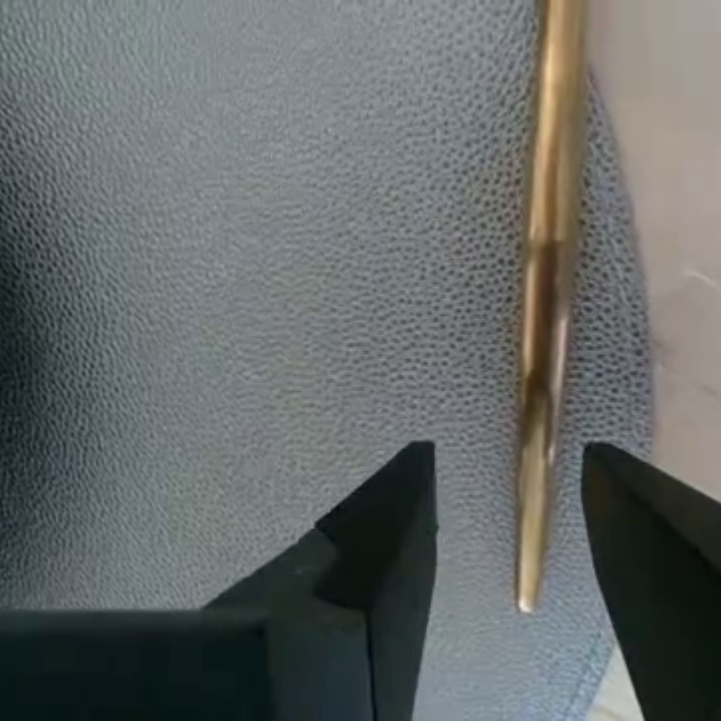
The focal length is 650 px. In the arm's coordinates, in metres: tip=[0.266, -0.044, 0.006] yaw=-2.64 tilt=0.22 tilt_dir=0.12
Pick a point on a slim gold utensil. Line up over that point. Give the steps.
Slim gold utensil: at (543, 301)
Going straight down, the gripper lands at: (527, 440)
Offset right in the image ≈ 0.002 m
Offset up in the image ≈ 0.026 m
Image right, in the arm's axes = (cos(yaw), sin(yaw)) = (cos(-2.64), sin(-2.64)) = (-0.877, -0.481)
Image up, in the arm's axes = (-sin(yaw), cos(yaw)) = (0.481, -0.877)
Move = offset right × image right + offset up × image up = 0.002 × (-0.877, -0.481) + 0.026 × (0.481, -0.877) = (0.011, -0.024) m
New position = tip + move = (0.266, -0.044) + (0.011, -0.024) = (0.277, -0.068) m
Distance to move = √(0.011² + (-0.024)²) = 0.026 m
Lined up before moving (within 0.02 m)? 0.026 ≥ 0.02, so no
